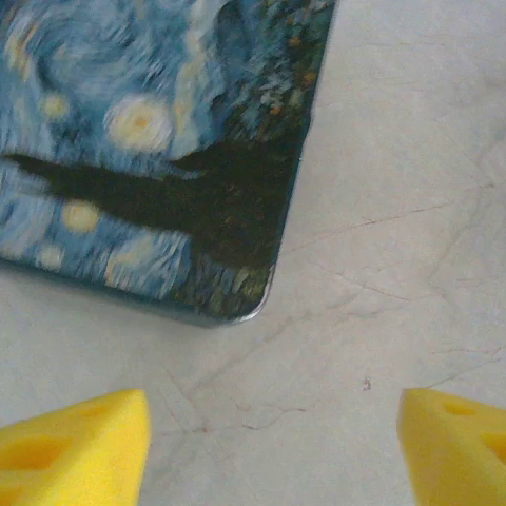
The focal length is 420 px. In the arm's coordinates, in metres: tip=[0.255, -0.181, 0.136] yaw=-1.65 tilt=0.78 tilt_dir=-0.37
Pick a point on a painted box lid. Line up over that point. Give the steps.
Painted box lid: at (129, 137)
Going straight down, the gripper lands at: (206, 392)
Offset right in the picture ≈ -0.040 m
Offset up in the picture ≈ 0.089 m
Picture right, in the arm's axes = (cos(yaw), sin(yaw)) = (cos(-1.65), sin(-1.65)) = (-0.079, -0.997)
Picture up, in the arm's axes = (-sin(yaw), cos(yaw)) = (0.997, -0.079)
Move = offset right × picture right + offset up × picture up = -0.040 × (-0.079, -0.997) + 0.089 × (0.997, -0.079) = (0.092, 0.033) m
Goal = tip + move = (0.255, -0.181) + (0.092, 0.033) = (0.347, -0.148) m
Length of the move = √(0.092² + 0.033²) = 0.098 m
Lined up already (within 0.02 m)? 0.098 ≥ 0.02, so no
